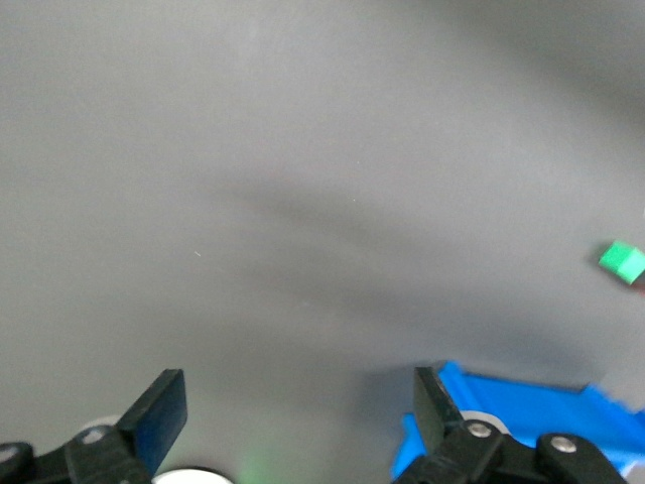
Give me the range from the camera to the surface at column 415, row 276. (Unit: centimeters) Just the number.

54.7

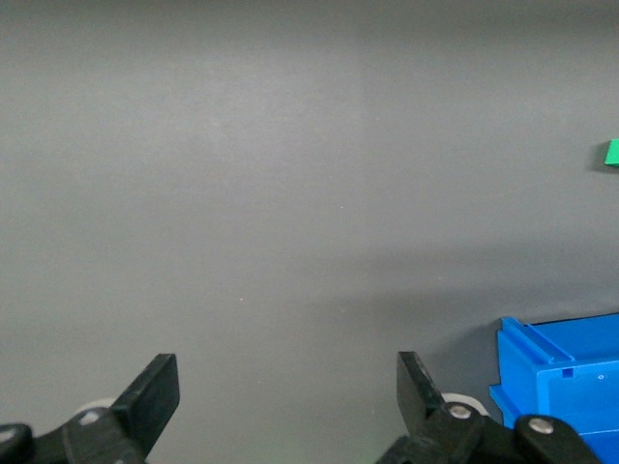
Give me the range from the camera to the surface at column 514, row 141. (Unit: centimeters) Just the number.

53.0

